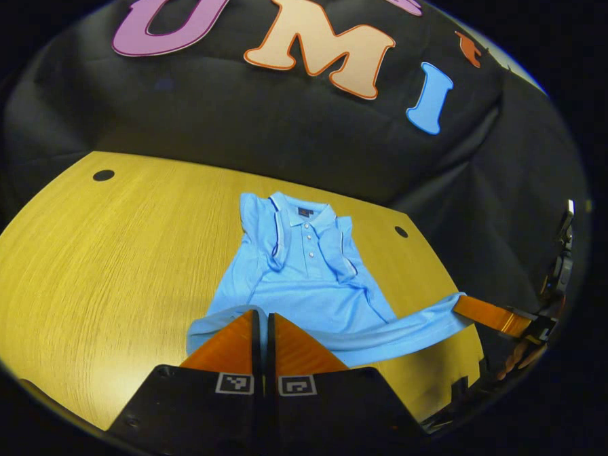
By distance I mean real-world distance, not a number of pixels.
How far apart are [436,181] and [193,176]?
2.584ft

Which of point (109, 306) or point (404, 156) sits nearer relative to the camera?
point (109, 306)

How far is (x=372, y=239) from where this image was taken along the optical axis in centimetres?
49.6

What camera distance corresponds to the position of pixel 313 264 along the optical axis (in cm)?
34.7

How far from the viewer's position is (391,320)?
1.012 feet

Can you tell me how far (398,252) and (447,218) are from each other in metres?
0.387

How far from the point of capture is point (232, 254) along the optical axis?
307mm

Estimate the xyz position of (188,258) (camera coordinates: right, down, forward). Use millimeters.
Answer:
(-159, 50, 267)

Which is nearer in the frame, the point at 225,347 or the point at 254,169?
the point at 225,347

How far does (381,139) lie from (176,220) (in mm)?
543

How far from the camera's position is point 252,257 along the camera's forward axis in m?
0.300

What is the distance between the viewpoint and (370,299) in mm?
324

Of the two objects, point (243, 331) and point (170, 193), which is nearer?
point (243, 331)

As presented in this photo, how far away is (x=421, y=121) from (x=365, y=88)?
8.35 inches

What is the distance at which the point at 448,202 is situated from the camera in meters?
0.697

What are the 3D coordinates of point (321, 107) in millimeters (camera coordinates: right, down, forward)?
(54, -317, 435)

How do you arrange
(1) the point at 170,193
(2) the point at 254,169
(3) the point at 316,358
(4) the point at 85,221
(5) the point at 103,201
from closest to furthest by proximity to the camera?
(3) the point at 316,358, (4) the point at 85,221, (5) the point at 103,201, (1) the point at 170,193, (2) the point at 254,169

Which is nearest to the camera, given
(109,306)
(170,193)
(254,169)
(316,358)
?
(316,358)

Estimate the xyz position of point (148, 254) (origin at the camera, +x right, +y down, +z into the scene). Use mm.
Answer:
(-212, 43, 240)

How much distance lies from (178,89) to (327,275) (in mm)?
517

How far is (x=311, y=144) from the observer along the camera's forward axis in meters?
0.507

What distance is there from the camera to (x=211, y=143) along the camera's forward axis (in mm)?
445

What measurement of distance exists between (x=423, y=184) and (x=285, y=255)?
63.0 centimetres
